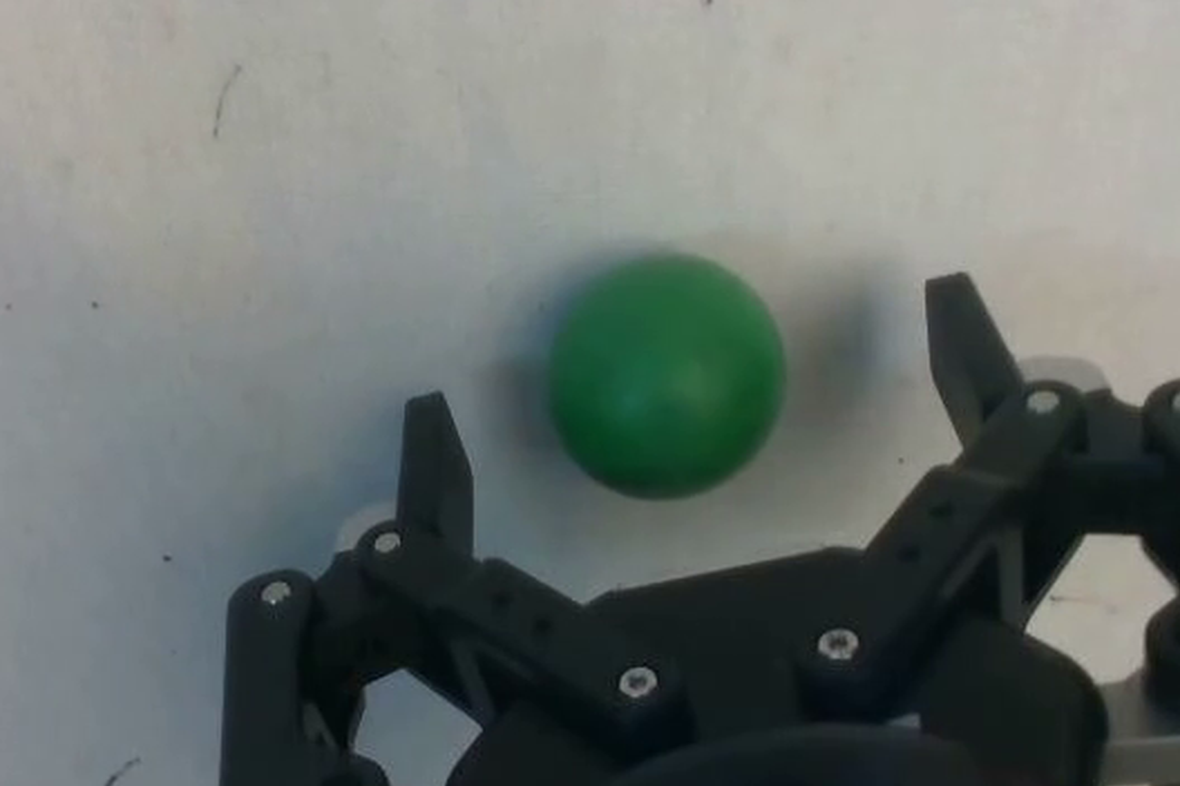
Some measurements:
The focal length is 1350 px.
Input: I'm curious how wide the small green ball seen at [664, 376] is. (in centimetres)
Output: 4.0 centimetres.
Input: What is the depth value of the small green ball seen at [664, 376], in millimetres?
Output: 219 millimetres.
